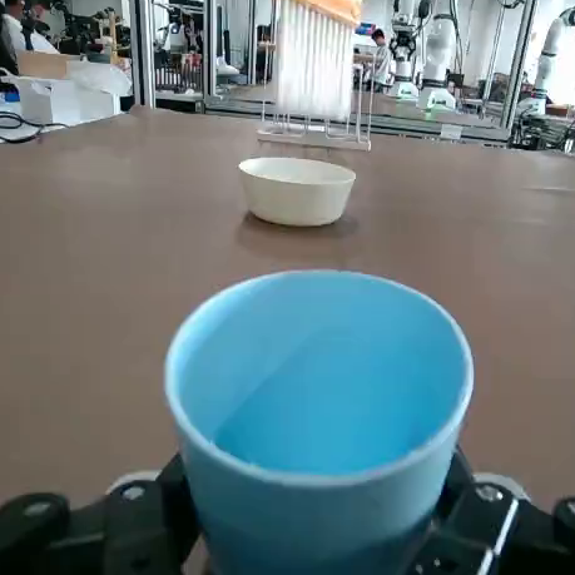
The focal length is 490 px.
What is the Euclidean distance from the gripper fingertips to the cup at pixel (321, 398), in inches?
around 0.5 inches

